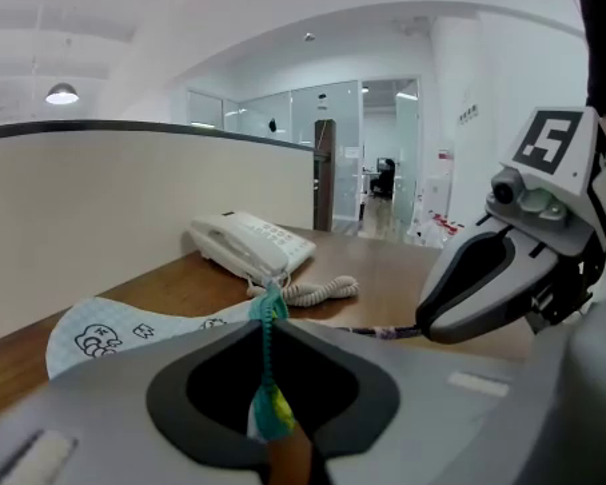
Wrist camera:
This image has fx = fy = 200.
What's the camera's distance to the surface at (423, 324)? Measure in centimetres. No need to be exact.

Roughly 14 centimetres.

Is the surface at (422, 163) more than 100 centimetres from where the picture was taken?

yes

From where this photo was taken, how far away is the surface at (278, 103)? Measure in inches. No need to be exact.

I'd estimate 133 inches.

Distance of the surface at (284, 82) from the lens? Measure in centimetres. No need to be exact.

Depth: 306 centimetres.

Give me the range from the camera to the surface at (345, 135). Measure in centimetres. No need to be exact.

It's 320 centimetres away.

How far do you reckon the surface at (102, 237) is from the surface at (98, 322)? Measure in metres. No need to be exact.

That's roughly 0.18 metres.

